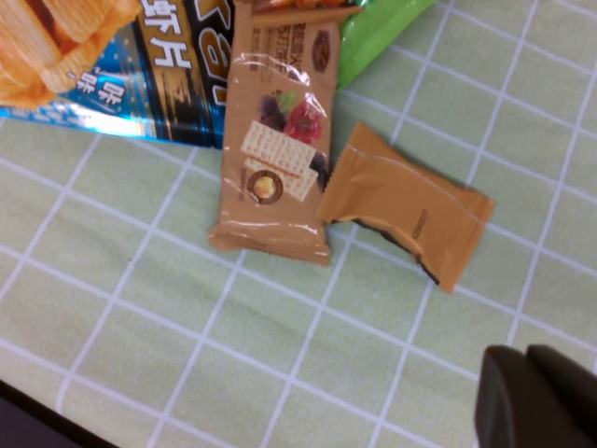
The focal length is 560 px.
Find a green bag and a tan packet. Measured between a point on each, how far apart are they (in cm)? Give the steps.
Green bag: at (373, 33), depth ≈ 28.5 cm
Tan packet: at (410, 205), depth ≈ 27.6 cm
Offset across the image ≈ 8.9 cm
Depth offset = 28.5 - 27.6 = 0.9 cm
Distance = √(offset across the image² + depth offset²) = √(8.9² + 0.9²) = 8.9 cm
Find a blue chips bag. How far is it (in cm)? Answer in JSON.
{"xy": [140, 75], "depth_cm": 27.4}
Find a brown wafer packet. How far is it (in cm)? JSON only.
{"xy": [279, 158], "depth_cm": 27.7}
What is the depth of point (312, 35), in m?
0.277
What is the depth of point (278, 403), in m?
0.266
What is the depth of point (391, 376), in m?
0.275
